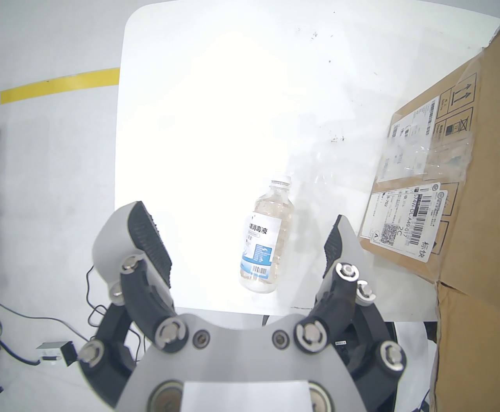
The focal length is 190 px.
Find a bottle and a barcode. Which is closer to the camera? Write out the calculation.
Bottle: pixel (268, 233), depth: about 26.6 cm
Barcode: pixel (417, 231), depth: about 19.9 cm
Depths: 19.9 < 26.6
Closer: barcode
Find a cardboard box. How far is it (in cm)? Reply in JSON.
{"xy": [433, 215], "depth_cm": 17.8}
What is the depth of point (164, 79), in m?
0.348
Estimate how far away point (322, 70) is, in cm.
32.0
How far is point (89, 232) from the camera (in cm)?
101.5
